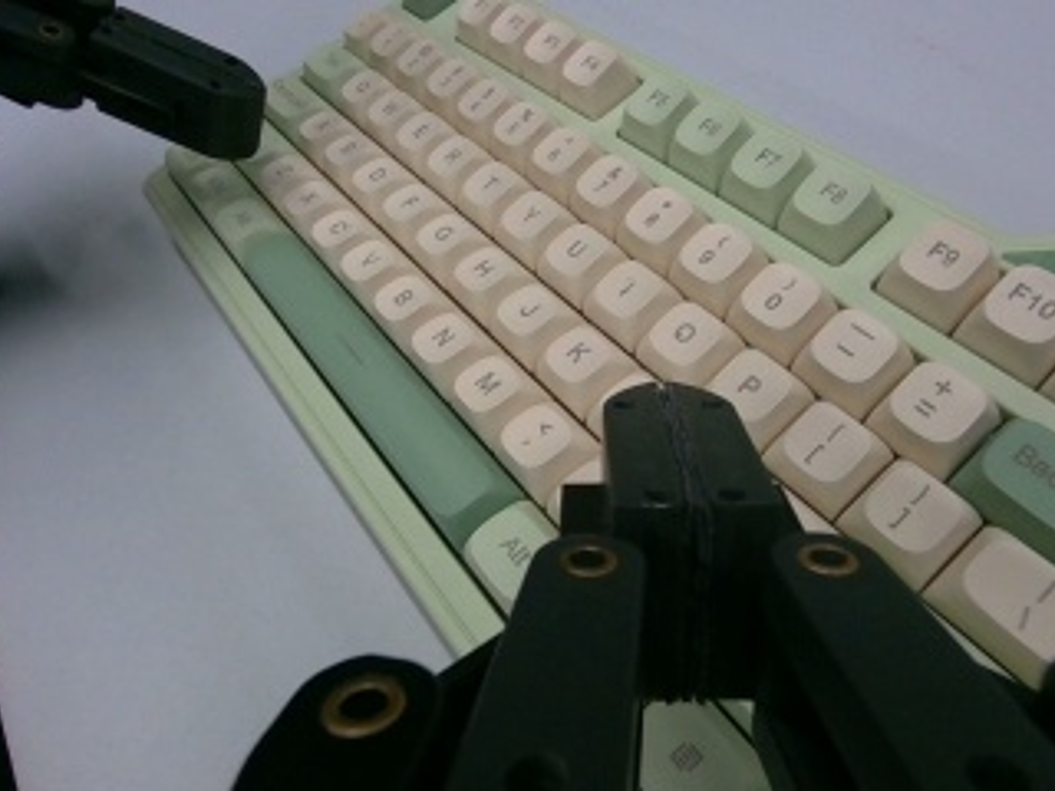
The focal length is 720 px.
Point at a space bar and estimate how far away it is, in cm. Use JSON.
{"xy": [463, 486], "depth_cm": 14.8}
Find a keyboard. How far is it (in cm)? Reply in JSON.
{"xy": [515, 232], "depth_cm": 18.2}
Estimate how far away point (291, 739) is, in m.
0.050
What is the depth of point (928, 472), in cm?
12.7
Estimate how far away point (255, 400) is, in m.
0.209
